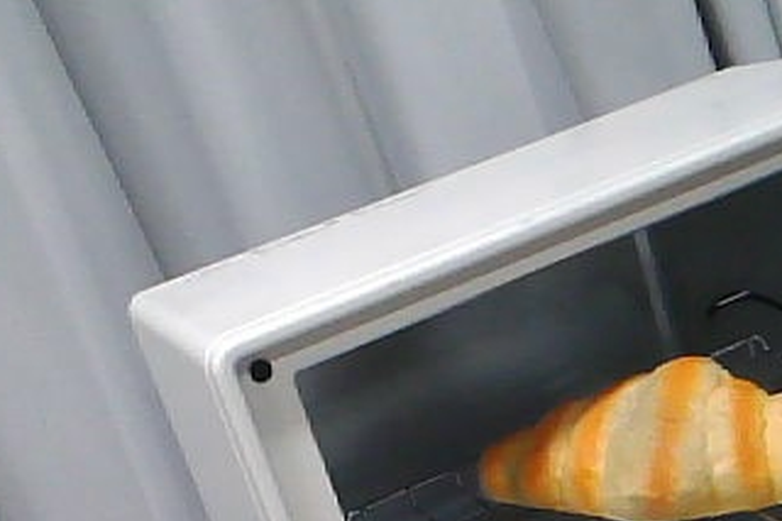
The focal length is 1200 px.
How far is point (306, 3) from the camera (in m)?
0.68
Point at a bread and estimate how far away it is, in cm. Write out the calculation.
Location: (683, 439)
Edges: (664, 365), (686, 517)
Size in the image = sqrt((686 - 664)**2 + (517 - 365)**2) = 154 px
Real size ~ 6.1 cm
Distance from the camera = focal length * real size / size in the image = 1200 * 6.1 / 154 = 47.5 cm
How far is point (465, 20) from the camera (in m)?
0.69
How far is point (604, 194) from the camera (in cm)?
42.3
